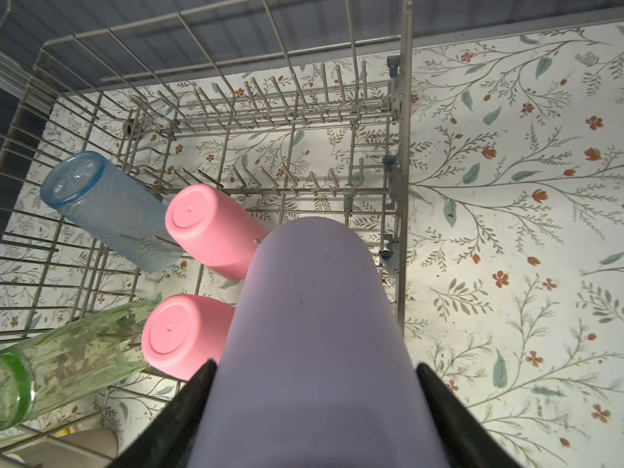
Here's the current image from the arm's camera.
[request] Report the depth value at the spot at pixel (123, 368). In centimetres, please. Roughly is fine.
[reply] 30 centimetres
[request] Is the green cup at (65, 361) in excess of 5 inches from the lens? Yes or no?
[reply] yes
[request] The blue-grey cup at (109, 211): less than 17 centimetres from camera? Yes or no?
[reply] no
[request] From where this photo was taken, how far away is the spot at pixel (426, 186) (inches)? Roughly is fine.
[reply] 13 inches
